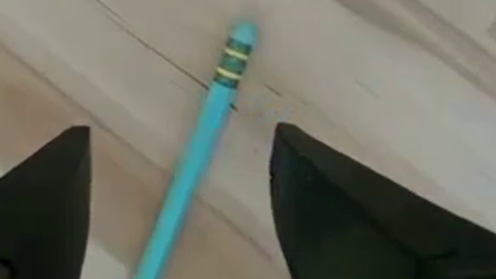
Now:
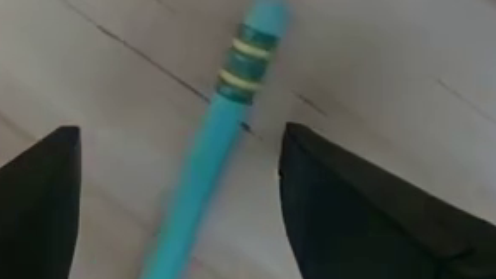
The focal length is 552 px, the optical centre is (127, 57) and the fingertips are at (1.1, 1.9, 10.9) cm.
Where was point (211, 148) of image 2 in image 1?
[209, 121]
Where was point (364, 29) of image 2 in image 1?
[306, 42]
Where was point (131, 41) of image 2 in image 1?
[157, 48]
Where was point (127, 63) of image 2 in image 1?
[154, 63]
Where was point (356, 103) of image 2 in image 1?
[302, 90]
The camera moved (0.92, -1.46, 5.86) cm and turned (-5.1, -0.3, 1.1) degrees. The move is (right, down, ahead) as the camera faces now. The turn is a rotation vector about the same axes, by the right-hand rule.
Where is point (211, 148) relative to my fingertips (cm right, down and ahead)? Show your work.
In image 1: (209, 121)
Lens distortion: small
Corrected for the turn = (209, 121) rotated by (5.1, 0.3, -1.1) degrees = (212, 70)
Parallax in y = 70 − 148 = -78 px
Pixels from centre = 70 − 57 = 13 px
Depth = (focal length × move down − pixels from centre × move ahead) ÷ parallax = (552 × (-1.46) − 13 × 5.86) ÷ (-78) = (-805.92 − 76.18) ÷ (-78) = -882.1 ÷ (-78) = 11.3 cm
Right of the camera = (x − centre x) × depth ÷ focal length = (211 − 127) × 11.3 ÷ 552 = 1.7 cm
Down from the camera = (y − centre y) × depth ÷ focal length = (148 − 57) × 11.3 ÷ 552 = 1.9 cm
Offset = (right, down, depth) − fingertips = (1.7, 1.9, 11.3) − (1.1, 1.9, 10.9) = (0.6, 0.0, 0.4) cm
Between the fingers? yes
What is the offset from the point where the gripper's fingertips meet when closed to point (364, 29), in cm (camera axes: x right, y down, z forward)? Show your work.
In image 1: (306, 42)
Lens distortion: small
Corrected for the turn = (306, 42) rotated by (5.1, 0.3, -1.1) degrees = (310, -11)
Parallax in x = 310 − 364 = -54 px
Pixels from centre = 310 − 127 = 183 px
Depth = (focal length × move right − pixels from centre × move ahead) ÷ parallax = (552 × 0.92 − 183 × 5.86) ÷ (-54) = (507.84 − 1072.38) ÷ (-54) = -564.54 ÷ (-54) = 10.5 cm
Right of the camera = (x − centre x) × depth ÷ focal length = (364 − 127) × 10.5 ÷ 552 = 4.5 cm
Down from the camera = (y − centre y) × depth ÷ focal length = (29 − 57) × 10.5 ÷ 552 = -0.5 cm
Offset = (right, down, depth) − fingertips = (4.5, -0.5, 10.5) − (1.1, 1.9, 10.9) = (3.4, -2.4, -0.4) cm
Between the fingers? no
